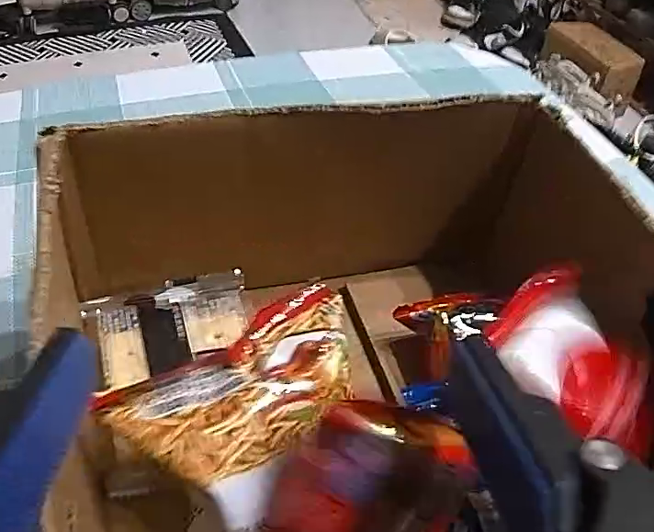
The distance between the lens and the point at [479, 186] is 251 mm.
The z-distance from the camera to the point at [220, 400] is 148 mm.
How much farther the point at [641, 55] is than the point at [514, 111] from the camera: 1134 mm.
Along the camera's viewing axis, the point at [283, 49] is 1404 mm out.
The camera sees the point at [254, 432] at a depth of 146 mm.
